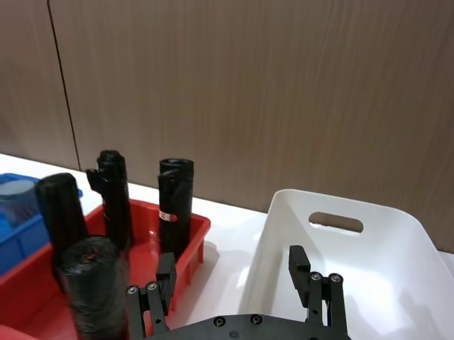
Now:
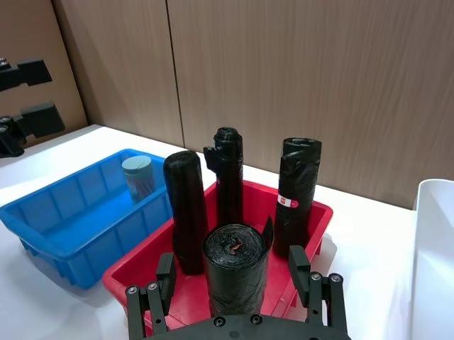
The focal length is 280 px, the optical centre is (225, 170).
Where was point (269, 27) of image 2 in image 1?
[155, 59]
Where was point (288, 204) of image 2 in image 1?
[168, 218]
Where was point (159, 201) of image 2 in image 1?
[40, 226]
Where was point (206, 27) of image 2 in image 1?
[96, 53]
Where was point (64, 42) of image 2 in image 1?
out of view
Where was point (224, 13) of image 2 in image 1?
[113, 43]
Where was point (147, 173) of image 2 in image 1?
[29, 198]
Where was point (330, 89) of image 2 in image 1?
[211, 115]
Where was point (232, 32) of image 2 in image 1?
[121, 61]
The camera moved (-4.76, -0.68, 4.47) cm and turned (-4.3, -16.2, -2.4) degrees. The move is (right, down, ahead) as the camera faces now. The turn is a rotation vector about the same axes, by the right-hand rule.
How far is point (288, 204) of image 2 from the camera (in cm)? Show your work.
Same point in image 1: (168, 218)
Lens distortion: small
Corrected for the turn = (168, 218) rotated by (4.3, 16.2, 2.4) degrees = (247, 195)
Shift in x = 247 - 288 = -41 px
Pixels from centre = 247 - 225 = 22 px
Depth = (focal length × move right - pixels from centre × move ahead) / shift = (280 × (-4.76) - 22 × 4.47) / (-41) = (-1332.8 - 98.34) / (-41) = -1431.14 / (-41) = 34.9 cm
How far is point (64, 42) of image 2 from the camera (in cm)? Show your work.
Same point in image 1: out of view, so can't triangulate
Depth by eye ≈ 78.0 cm
